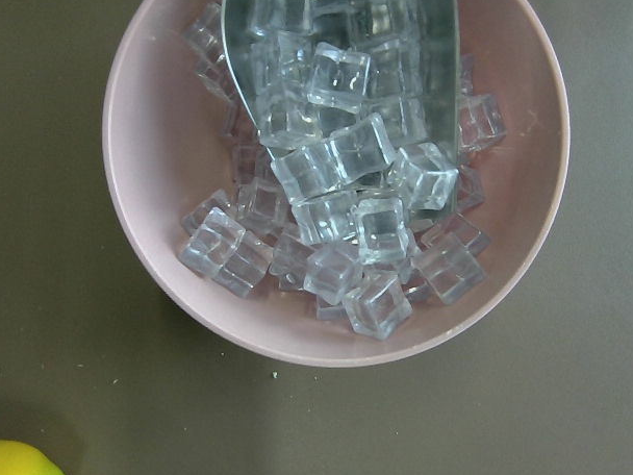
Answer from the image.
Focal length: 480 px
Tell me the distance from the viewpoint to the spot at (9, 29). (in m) 0.305 m
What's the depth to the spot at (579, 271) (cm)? 30.5 cm
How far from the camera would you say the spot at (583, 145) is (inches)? 12.1 in
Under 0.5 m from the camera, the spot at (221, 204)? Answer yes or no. yes
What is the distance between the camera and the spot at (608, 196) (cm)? 30.6 cm
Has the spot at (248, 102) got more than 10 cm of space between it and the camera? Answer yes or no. yes
